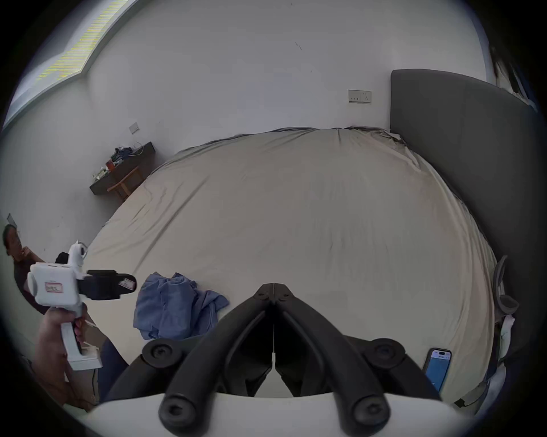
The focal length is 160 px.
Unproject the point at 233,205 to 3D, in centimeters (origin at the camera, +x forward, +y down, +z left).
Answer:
(55.2, -4.8, 14.0)

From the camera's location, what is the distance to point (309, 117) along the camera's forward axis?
3.419 feet

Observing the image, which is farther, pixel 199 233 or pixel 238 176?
pixel 238 176

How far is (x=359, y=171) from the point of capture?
1.885ft

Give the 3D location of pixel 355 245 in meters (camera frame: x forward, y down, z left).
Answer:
(0.357, 0.063, -0.200)

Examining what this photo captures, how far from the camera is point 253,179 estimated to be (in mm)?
652

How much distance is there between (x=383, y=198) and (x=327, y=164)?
11.50 inches

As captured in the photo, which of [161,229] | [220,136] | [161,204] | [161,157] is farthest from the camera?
[161,157]

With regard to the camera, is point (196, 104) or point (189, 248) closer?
point (189, 248)

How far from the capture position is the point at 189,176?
2.728 ft

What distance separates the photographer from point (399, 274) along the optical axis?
0.905ft

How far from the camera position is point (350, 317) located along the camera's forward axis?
0.248 metres

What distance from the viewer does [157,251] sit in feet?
1.500

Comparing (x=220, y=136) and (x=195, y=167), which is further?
(x=220, y=136)

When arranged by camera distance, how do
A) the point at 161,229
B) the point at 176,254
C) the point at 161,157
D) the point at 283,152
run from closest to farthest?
the point at 176,254, the point at 161,229, the point at 283,152, the point at 161,157

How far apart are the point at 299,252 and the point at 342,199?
0.237 metres

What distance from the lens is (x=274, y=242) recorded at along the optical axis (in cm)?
40.9

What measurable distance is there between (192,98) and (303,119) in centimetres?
93.0

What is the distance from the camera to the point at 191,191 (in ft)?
2.271

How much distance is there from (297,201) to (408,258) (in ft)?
1.180

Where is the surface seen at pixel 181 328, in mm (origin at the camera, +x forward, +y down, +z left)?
(222, 201, 168)

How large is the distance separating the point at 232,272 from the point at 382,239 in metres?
0.382

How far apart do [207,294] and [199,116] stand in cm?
140.0
